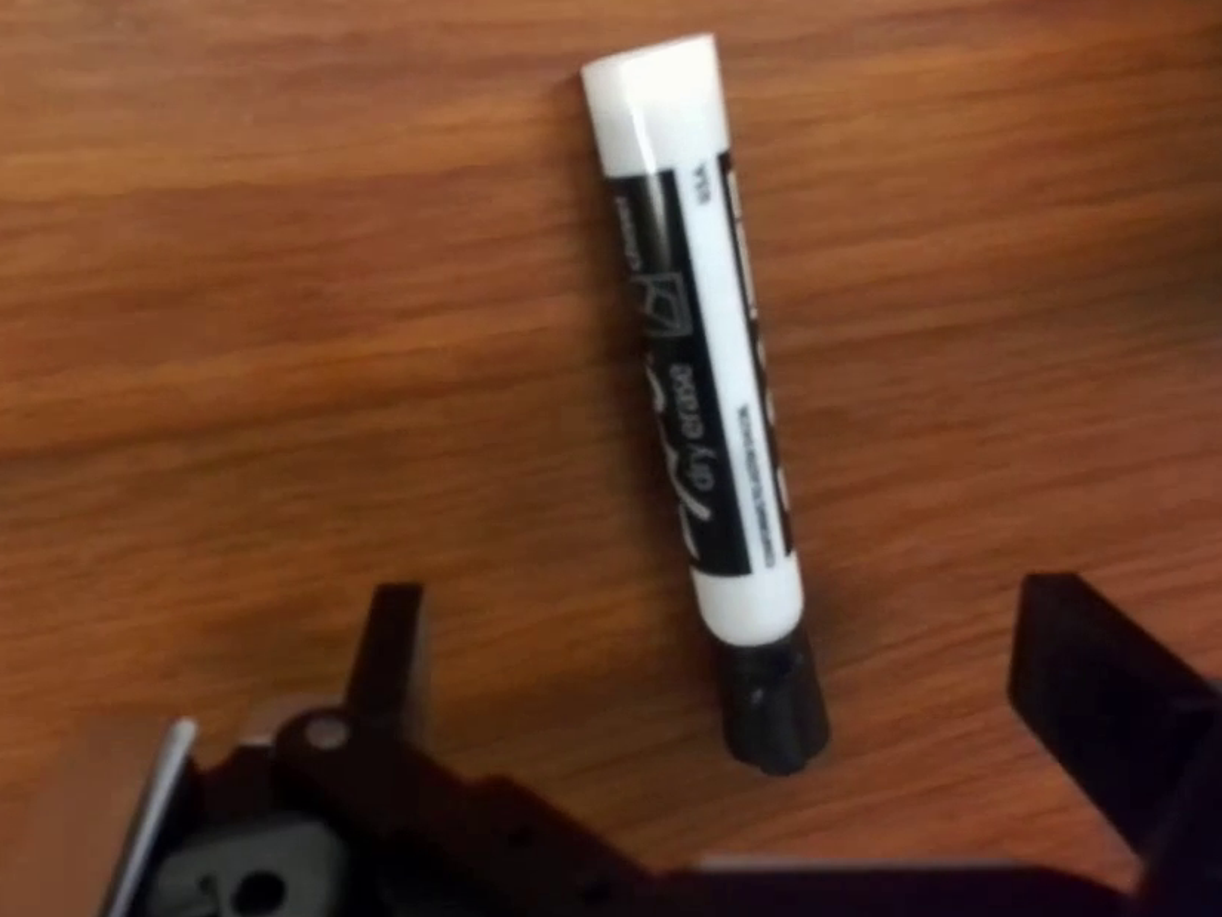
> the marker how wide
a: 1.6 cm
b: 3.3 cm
a
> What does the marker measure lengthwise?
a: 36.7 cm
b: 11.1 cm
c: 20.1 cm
b
